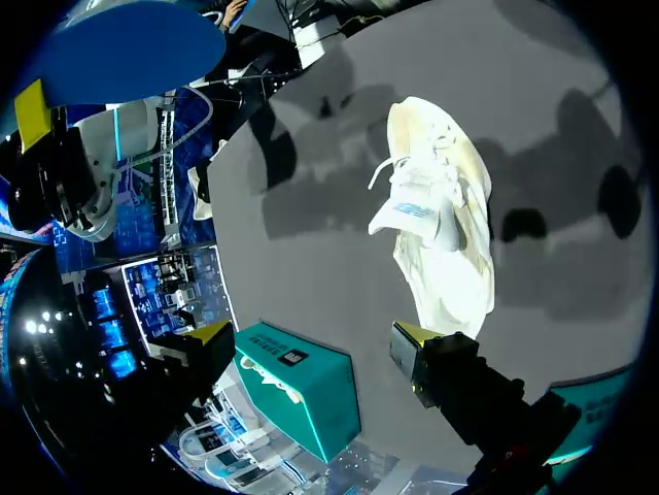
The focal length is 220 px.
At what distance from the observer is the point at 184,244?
6.892ft

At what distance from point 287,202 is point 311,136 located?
0.150m

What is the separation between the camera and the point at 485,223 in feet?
0.552

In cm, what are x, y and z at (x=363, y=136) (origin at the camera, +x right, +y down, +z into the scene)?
(6.3, -16.9, 30.1)

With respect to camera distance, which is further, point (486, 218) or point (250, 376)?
point (250, 376)

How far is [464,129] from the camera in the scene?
19.8 centimetres

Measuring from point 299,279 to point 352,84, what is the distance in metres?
0.408

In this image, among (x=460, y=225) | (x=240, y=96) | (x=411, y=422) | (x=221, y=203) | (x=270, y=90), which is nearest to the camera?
(x=460, y=225)

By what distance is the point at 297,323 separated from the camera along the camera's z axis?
1.725ft

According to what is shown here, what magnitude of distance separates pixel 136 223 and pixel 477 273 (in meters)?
2.831

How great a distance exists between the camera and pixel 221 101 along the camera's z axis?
1.821 m

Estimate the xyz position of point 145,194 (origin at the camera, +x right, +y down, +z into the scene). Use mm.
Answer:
(-2012, -597, 1817)

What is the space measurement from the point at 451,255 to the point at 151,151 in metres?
2.890

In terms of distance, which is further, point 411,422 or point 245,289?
point 245,289

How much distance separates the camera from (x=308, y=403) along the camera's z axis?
0.321 meters

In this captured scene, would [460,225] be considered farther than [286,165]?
No

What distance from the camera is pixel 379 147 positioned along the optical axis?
0.948 ft

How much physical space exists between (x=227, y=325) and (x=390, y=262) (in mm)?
268

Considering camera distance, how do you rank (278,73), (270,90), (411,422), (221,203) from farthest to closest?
(270,90)
(278,73)
(221,203)
(411,422)

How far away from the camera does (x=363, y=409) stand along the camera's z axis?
417 millimetres

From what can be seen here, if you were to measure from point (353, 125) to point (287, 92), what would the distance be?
0.211 metres

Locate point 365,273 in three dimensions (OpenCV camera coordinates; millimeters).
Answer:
(69, 44, 354)

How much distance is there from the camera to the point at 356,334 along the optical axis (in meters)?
0.391
